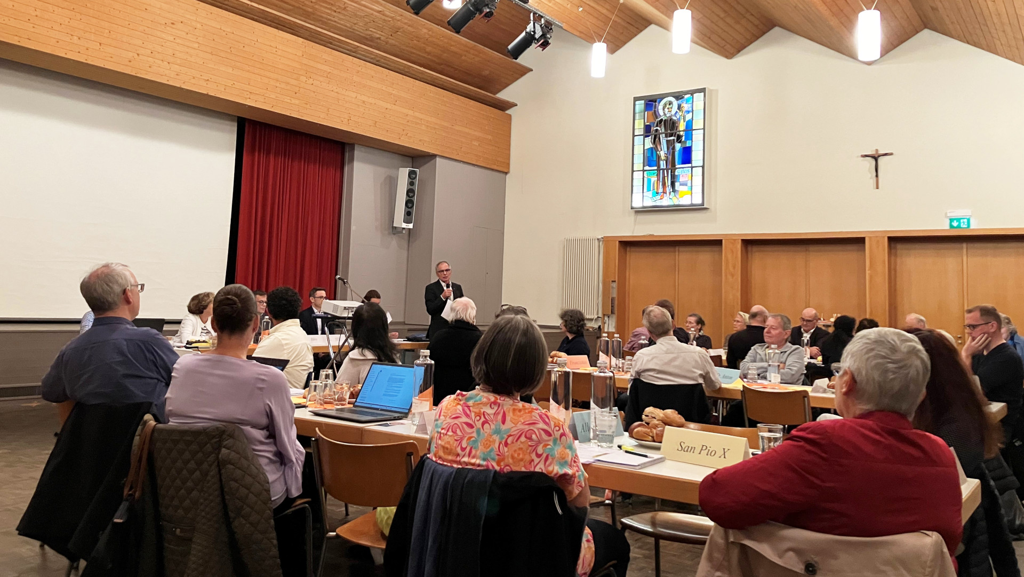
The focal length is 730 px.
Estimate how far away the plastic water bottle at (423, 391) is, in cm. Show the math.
Endpoints: (420, 350), (414, 432)
Physical span ≈ 38.3 cm
Span in pixels = √((420 - 414)² + (432 - 350)²) = 82 px
Depth = focal length × physical span / span in pixels = 730 × 38.3 / 82 = 341.0 cm
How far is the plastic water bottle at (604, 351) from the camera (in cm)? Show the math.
Endpoints: (603, 333), (604, 361)
Physical span ≈ 22.6 cm
Span in pixels = √((604 - 603)² + (361 - 333)²) = 28 px
Depth = focal length × physical span / span in pixels = 730 × 22.6 / 28 = 589.2 cm
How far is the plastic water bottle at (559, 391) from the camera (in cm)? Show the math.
Endpoints: (565, 357), (565, 424)
Physical span ≈ 26.8 cm
Span in pixels = 424 - 357 = 67 px
Depth = focal length × physical span / span in pixels = 730 × 26.8 / 67 = 292.0 cm
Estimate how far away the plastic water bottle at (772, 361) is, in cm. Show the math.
Endpoints: (772, 344), (775, 383)
Physical span ≈ 26.8 cm
Span in pixels = √((775 - 772)² + (383 - 344)²) = 39 px
Depth = focal length × physical span / span in pixels = 730 × 26.8 / 39 = 501.6 cm
